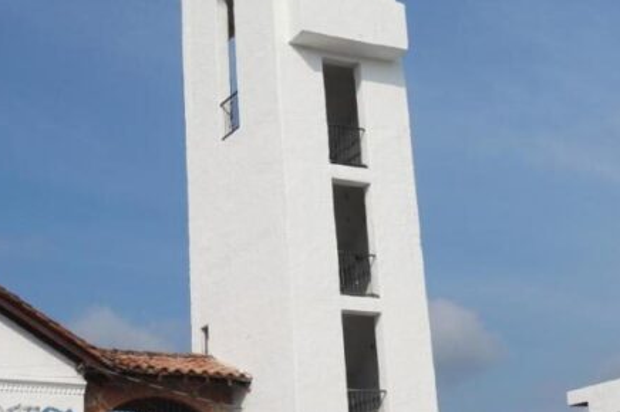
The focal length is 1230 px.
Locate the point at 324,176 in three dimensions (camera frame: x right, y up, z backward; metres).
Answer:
(0.26, 0.54, -22.67)

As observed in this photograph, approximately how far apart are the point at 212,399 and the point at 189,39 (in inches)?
316

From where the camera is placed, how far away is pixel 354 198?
83.2 ft

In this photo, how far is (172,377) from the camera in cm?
2199

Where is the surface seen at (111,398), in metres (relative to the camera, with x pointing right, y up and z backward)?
(-3.49, -3.40, -21.65)

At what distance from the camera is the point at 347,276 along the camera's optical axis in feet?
78.1

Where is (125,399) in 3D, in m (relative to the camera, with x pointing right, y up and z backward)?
(-3.26, -3.43, -21.78)

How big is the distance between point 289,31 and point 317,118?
1707 millimetres

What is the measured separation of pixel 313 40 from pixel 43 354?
7618mm

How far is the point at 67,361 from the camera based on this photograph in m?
21.2

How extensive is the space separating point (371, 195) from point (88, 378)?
624 cm

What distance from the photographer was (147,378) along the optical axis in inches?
858

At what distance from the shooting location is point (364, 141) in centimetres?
2361

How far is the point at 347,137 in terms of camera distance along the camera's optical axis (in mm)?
24346

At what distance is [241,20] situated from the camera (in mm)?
24322

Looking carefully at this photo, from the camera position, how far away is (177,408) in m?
22.5
